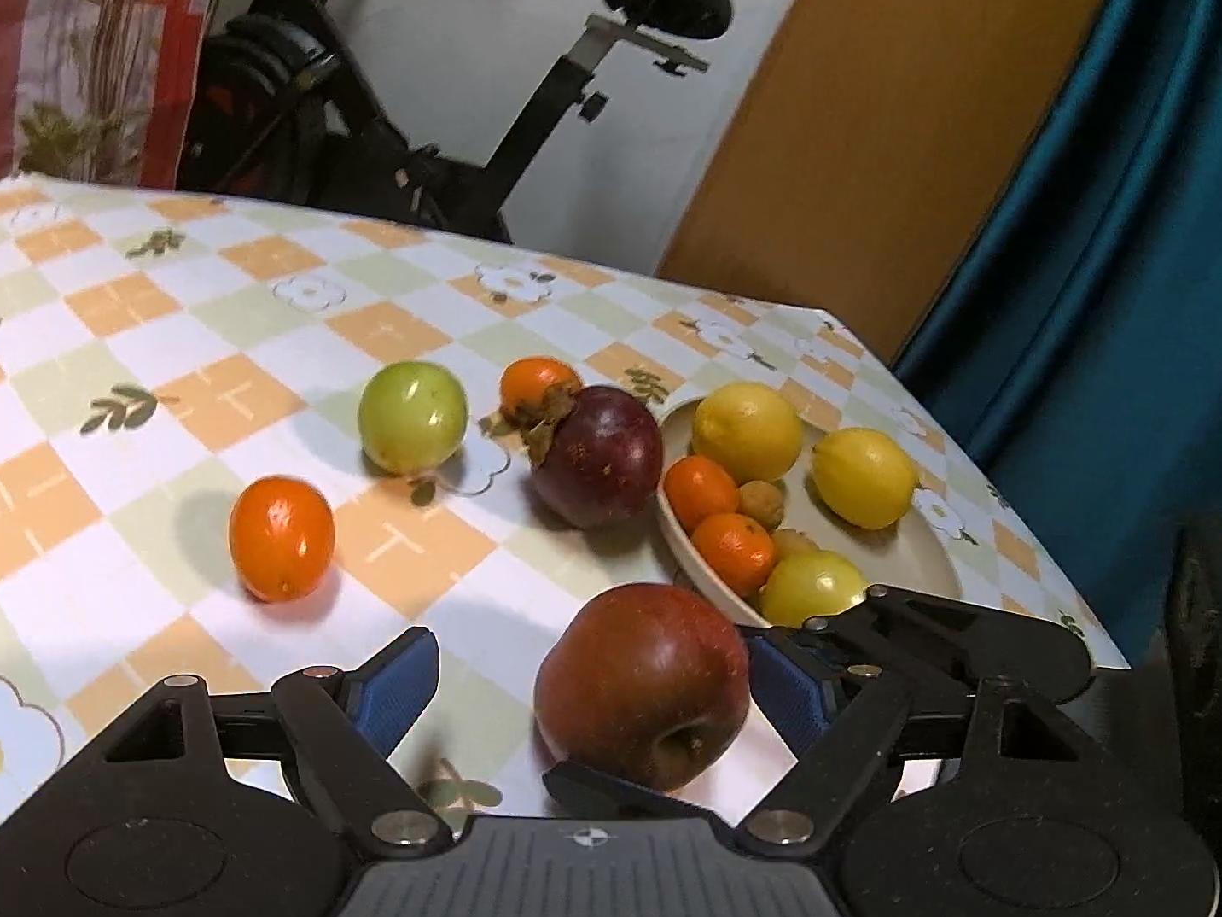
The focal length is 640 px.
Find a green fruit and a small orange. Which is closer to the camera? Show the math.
Green fruit: at (413, 410), depth ≈ 24.0 cm
Small orange: at (280, 517), depth ≈ 18.4 cm
Depths: 18.4 < 24.0
Closer: small orange
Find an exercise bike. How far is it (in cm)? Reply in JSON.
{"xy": [280, 78], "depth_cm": 84.1}
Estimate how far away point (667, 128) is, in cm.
113.7
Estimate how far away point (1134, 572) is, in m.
0.441
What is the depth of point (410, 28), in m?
1.035
